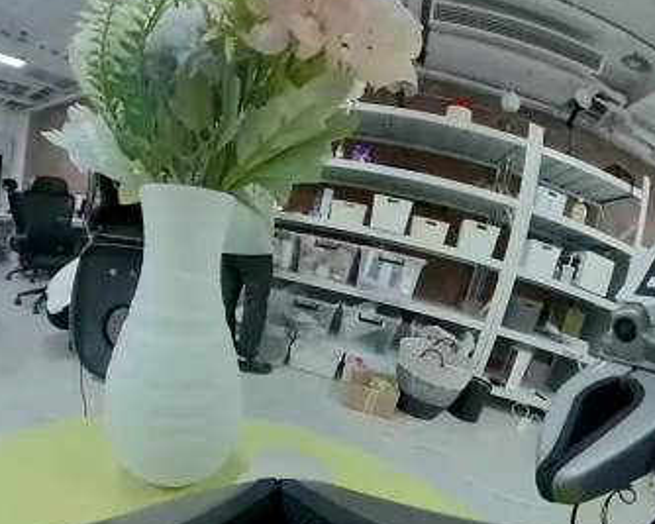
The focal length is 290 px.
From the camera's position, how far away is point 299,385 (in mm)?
1685

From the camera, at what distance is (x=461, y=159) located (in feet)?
8.15

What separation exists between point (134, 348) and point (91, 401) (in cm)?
135.5

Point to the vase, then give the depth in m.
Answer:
(171, 366), 0.139 m

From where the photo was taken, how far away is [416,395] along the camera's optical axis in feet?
5.14

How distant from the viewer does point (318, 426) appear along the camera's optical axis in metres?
1.31

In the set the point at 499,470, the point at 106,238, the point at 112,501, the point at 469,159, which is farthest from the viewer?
the point at 469,159

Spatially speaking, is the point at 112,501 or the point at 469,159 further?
the point at 469,159

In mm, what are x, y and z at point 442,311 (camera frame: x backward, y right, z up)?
(-1955, 773, -303)

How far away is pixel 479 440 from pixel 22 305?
3565mm

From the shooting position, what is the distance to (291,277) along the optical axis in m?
2.11

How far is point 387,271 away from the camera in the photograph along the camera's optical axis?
1.98m

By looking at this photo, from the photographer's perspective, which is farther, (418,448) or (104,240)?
(418,448)

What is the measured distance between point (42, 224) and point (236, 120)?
3004 mm

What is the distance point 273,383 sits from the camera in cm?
161.8

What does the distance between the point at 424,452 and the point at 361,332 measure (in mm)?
941

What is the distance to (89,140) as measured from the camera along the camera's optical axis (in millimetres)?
138

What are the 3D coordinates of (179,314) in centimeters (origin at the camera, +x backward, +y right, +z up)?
(-14.9, -8.2, -2.7)
